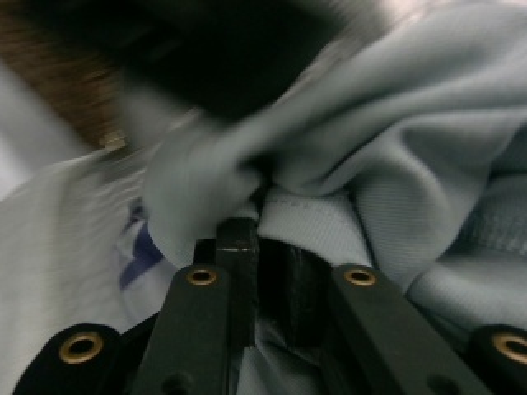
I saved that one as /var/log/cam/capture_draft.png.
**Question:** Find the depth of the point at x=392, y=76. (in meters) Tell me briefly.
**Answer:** The point at x=392, y=76 sits about 0.079 m away.

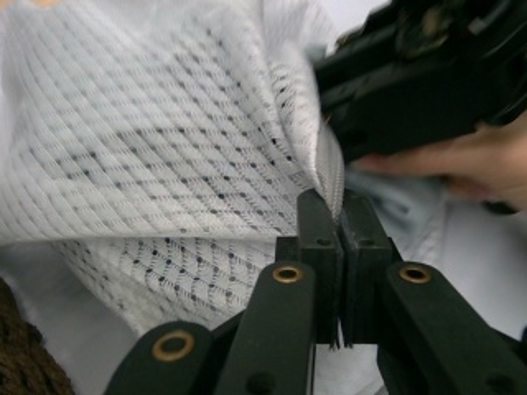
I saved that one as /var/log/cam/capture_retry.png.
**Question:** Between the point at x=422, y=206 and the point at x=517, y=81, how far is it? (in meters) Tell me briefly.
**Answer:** Straight line: 0.080 m.

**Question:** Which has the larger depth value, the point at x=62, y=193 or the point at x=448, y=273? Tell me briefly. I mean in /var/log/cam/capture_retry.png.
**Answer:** Farther: the point at x=448, y=273

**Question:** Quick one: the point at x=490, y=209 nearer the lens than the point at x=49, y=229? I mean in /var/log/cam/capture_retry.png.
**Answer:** no

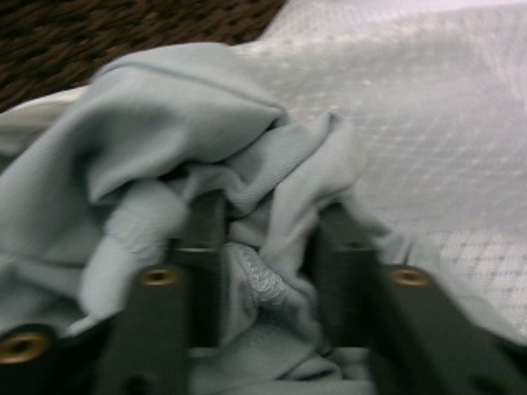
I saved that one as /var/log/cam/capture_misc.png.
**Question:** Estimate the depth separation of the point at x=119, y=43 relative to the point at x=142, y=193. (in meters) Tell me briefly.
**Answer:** Looks like 0.102 m.

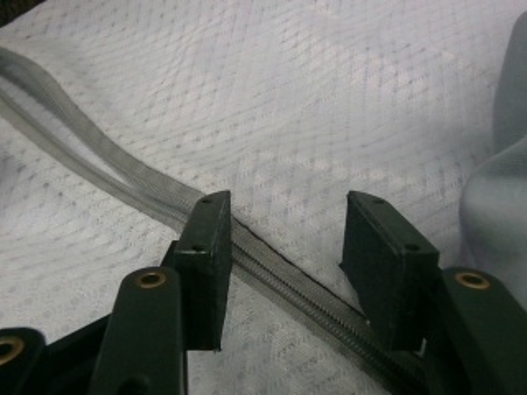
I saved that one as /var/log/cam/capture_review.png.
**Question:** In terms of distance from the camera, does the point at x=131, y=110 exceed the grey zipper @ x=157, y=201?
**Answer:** yes

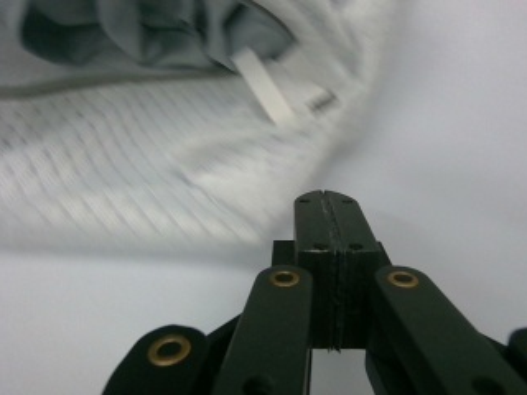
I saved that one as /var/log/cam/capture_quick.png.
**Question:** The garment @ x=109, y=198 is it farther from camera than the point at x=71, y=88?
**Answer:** no

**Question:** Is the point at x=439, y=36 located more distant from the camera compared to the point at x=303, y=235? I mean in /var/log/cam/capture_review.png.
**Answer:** yes

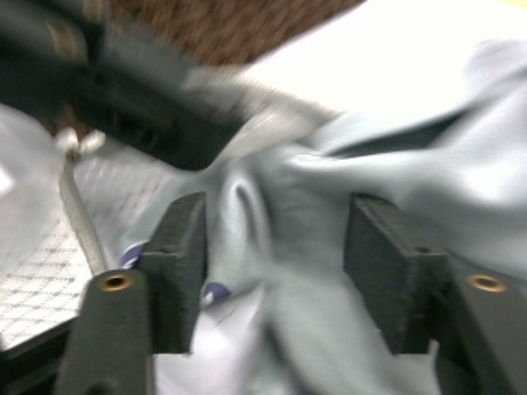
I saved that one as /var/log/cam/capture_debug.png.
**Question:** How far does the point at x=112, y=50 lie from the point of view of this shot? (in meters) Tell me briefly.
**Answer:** 0.077 m or so.

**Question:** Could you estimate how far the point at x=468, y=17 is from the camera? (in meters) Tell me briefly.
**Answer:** I'd say 0.334 m.

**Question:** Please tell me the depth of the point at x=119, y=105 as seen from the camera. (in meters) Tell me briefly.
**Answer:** Estimated at 0.082 m.

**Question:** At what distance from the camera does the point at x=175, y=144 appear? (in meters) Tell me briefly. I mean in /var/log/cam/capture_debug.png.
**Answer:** The depth is 0.092 m.

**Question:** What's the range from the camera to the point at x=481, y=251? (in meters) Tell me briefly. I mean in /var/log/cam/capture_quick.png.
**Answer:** That's 0.126 m.

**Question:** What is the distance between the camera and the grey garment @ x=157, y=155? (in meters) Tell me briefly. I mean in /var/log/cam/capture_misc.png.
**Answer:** It's about 0.081 m away.

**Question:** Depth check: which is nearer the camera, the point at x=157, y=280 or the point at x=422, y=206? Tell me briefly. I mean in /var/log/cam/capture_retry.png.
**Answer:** The point at x=157, y=280 sits closer.

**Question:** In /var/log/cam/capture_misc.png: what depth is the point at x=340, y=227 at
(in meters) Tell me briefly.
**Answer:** The depth is 0.086 m.

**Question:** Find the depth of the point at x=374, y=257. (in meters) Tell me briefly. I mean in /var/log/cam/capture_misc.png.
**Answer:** The camera is 0.078 m from the point at x=374, y=257.

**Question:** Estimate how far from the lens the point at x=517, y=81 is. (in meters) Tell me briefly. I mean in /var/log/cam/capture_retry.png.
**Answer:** That's 0.105 m.

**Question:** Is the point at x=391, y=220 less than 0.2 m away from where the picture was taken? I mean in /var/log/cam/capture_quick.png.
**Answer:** yes

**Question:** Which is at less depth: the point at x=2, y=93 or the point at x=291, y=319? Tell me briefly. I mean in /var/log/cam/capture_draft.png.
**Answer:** The point at x=291, y=319 is nearer the lens.

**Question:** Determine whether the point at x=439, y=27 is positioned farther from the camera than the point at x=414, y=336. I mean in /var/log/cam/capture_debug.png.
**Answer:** yes

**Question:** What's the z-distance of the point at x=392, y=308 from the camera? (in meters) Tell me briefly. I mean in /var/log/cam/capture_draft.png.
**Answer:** The depth is 0.061 m.

